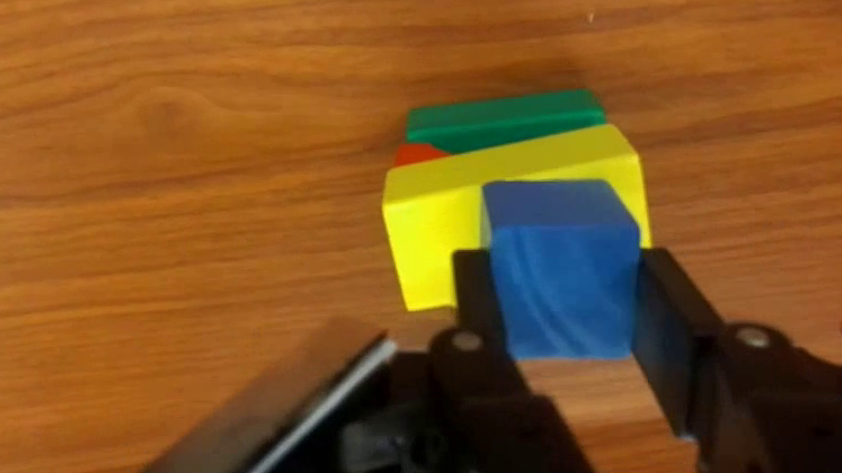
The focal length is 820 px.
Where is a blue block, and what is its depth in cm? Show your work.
Position in the image: (568, 291)
Edges: (491, 269), (637, 269)
Apparent size = 637 − 491 = 146 px
True size ≈ 2.8 cm
Depth = focal length × true size / apparent size = 820 × 2.8 / 146 = 15.7 cm
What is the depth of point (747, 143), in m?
0.27
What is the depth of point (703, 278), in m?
0.29
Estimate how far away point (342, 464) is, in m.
0.12
